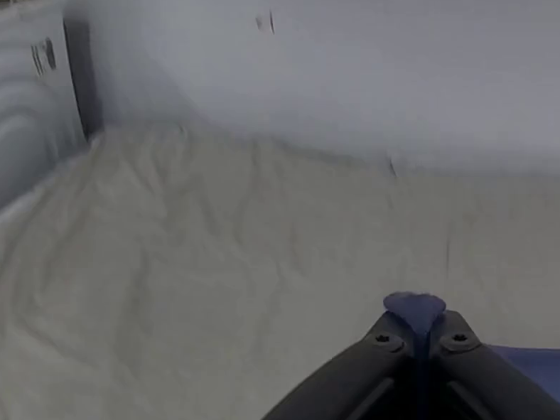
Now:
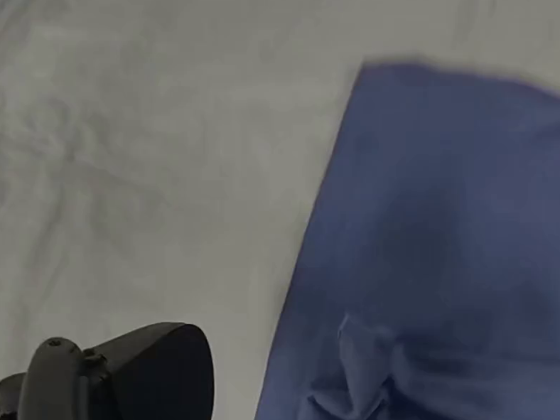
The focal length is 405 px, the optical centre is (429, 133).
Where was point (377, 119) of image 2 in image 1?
out of view
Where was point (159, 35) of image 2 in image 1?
[130, 378]
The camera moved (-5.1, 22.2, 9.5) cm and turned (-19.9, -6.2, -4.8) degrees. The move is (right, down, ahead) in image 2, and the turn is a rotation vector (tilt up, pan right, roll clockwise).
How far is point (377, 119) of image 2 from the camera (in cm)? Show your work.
In image 1: out of view, so can't triangulate
Depth ≈ 29.7 cm
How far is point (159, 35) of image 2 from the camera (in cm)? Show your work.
In image 1: (130, 378)
Lens distortion: too large to triangulate
Depth ≈ 34.4 cm
